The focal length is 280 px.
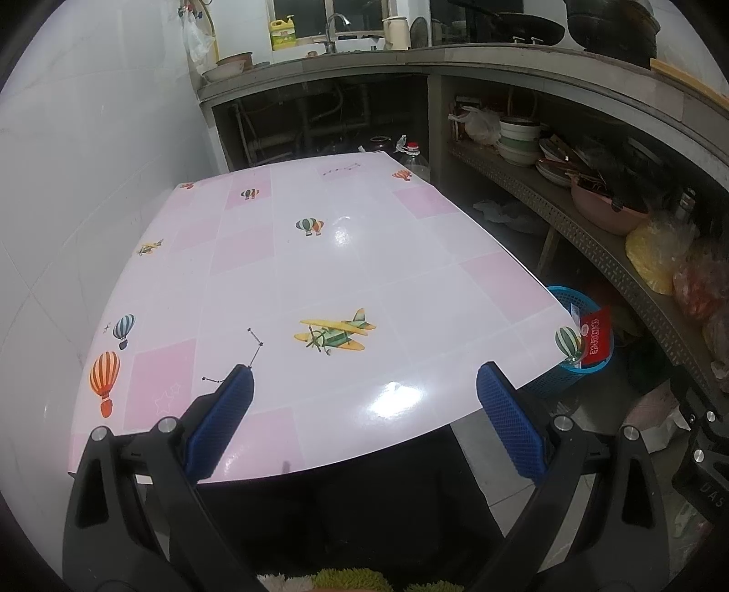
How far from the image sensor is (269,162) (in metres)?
1.569

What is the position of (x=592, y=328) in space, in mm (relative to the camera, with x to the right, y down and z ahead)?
(549, 93, 511)

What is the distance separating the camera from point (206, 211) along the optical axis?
18.83 inches

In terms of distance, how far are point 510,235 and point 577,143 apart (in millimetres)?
542

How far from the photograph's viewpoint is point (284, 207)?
0.440 metres

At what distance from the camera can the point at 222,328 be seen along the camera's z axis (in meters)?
0.262

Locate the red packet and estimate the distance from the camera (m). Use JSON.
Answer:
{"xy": [597, 337], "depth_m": 0.484}

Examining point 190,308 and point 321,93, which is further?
point 321,93

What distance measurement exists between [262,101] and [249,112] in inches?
4.19

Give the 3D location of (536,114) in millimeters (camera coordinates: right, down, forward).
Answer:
(818, -845, 966)

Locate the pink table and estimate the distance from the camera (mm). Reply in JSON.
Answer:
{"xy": [318, 254], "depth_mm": 336}

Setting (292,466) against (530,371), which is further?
(530,371)

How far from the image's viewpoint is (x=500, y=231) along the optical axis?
1140 mm

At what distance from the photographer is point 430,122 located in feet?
3.507

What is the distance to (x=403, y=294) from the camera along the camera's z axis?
27.4 cm

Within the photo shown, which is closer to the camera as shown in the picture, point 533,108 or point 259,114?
point 533,108

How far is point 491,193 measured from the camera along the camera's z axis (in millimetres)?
1282

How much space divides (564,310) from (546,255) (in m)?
0.605

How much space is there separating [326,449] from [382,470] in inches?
1.63
